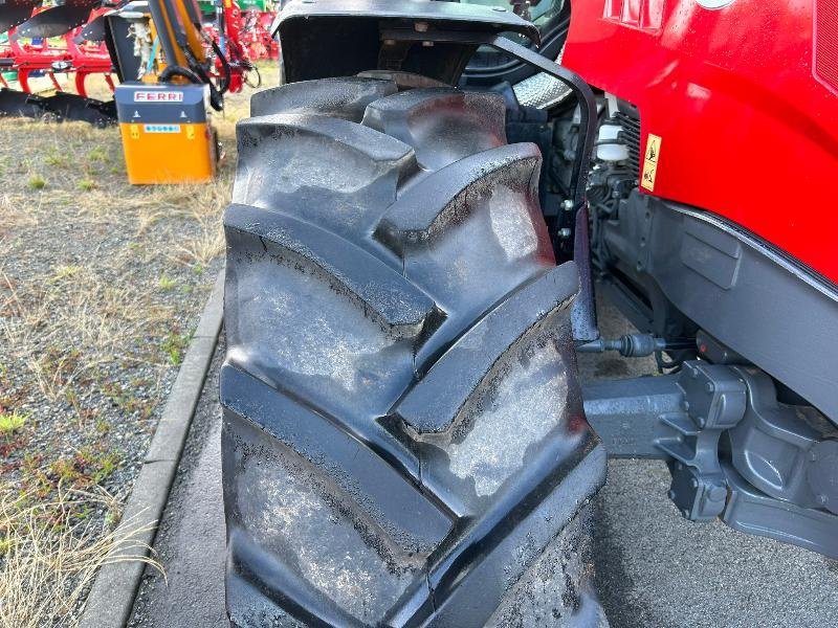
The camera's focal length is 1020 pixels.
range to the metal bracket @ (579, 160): 2.55 meters
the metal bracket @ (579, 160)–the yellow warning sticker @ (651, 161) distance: 0.19 meters
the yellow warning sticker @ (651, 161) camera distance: 2.44 meters
